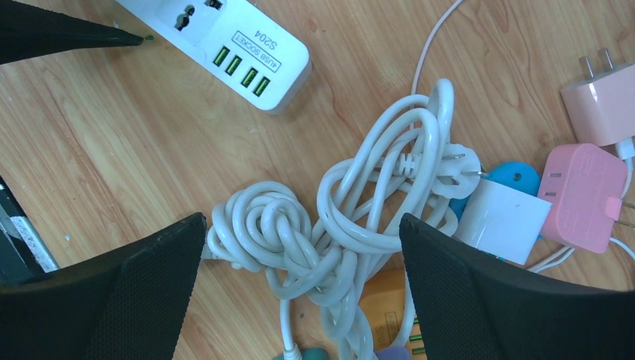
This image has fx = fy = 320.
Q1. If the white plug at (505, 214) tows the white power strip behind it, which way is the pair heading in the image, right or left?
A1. right

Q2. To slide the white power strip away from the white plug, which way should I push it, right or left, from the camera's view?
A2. left

